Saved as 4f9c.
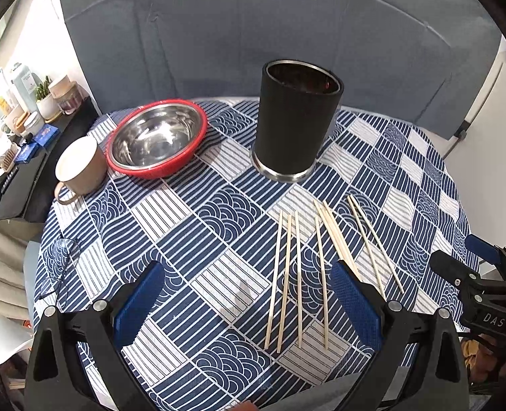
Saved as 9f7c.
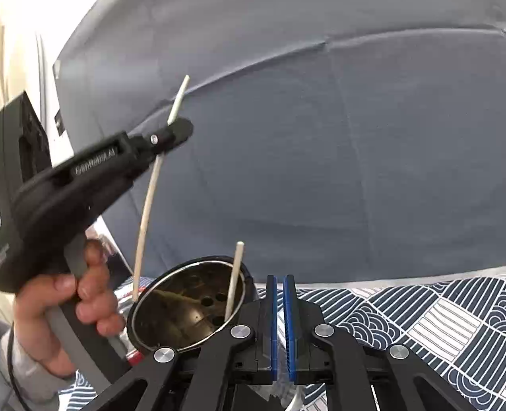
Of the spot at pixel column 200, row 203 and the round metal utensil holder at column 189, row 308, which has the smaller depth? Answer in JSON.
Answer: {"result": "round metal utensil holder at column 189, row 308"}
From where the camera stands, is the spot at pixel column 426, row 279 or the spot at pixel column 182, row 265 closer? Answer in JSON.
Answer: {"result": "spot at pixel column 182, row 265"}
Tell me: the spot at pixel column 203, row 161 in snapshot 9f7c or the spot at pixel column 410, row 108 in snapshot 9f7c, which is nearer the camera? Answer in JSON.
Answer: {"result": "spot at pixel column 410, row 108 in snapshot 9f7c"}
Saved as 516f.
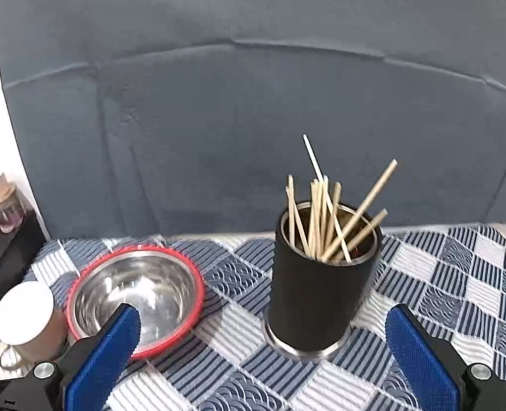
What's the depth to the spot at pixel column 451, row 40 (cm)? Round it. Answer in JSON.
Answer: {"result_cm": 34}
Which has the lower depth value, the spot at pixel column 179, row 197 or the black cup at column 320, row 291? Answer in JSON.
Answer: {"result": "black cup at column 320, row 291"}
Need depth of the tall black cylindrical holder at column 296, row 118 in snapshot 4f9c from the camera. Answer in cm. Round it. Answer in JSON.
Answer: {"result_cm": 23}
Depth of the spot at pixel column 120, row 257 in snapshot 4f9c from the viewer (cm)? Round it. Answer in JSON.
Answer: {"result_cm": 25}
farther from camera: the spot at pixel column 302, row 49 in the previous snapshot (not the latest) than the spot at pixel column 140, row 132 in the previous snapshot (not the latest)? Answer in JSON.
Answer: {"result": false}
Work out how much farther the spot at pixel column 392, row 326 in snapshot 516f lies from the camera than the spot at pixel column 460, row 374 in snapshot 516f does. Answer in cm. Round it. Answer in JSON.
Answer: {"result_cm": 4}
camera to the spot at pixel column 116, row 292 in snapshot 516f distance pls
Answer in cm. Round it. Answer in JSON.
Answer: {"result_cm": 38}
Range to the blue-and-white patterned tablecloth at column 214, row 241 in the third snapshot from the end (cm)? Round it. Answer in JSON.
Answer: {"result_cm": 28}
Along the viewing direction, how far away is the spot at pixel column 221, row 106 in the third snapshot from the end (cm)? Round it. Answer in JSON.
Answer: {"result_cm": 42}
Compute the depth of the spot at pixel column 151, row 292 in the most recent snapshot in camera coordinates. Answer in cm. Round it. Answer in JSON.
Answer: {"result_cm": 39}
